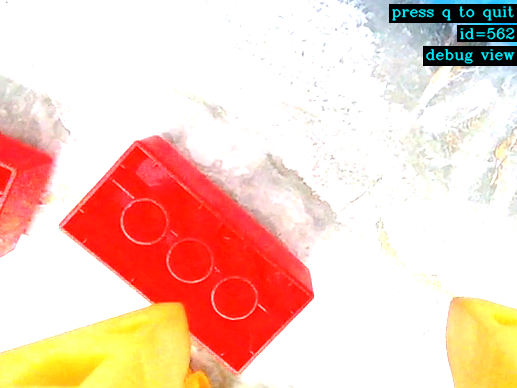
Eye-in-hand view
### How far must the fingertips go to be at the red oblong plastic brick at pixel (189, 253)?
5.0 cm

